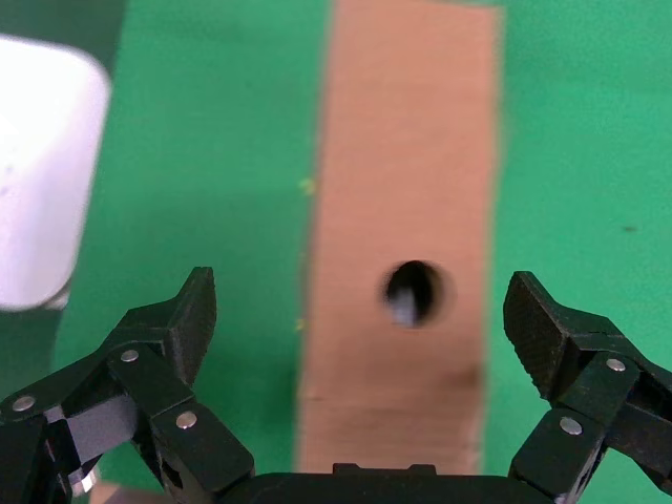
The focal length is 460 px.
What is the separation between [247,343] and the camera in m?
0.37

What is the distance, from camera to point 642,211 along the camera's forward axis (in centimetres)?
38.5

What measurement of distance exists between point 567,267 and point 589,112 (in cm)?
13.8

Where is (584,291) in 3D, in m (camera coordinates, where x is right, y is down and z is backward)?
(0.205, 0.033, -0.377)

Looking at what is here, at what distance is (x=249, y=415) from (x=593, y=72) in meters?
0.41

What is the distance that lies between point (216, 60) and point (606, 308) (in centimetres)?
39.2

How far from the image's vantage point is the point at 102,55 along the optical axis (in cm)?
43.4

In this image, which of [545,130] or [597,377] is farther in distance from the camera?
[545,130]

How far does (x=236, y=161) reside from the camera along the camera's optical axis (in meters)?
0.39

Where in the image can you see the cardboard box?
(400, 189)

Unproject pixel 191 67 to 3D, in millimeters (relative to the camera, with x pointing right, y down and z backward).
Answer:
(-127, -162, -401)

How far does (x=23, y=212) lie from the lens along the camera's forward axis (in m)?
0.40

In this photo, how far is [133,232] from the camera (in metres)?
0.38

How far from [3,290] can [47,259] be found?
0.150 ft

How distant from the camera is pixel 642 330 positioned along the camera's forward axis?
37.2cm

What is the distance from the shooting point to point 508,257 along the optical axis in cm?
38.3

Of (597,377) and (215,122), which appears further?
(215,122)
